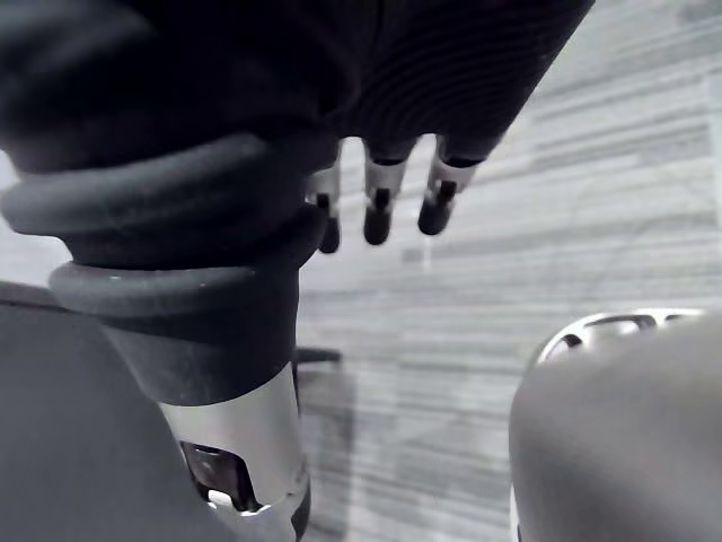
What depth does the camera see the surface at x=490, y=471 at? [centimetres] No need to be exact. Close to 55 cm.
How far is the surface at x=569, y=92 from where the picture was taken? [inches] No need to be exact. The surface at x=569, y=92 sits about 23 in away.
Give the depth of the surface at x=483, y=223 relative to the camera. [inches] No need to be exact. 25 in or so.
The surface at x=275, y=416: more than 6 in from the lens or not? no
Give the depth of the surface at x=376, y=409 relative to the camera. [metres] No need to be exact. I'd say 0.67 m.
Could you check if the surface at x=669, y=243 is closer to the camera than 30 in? yes
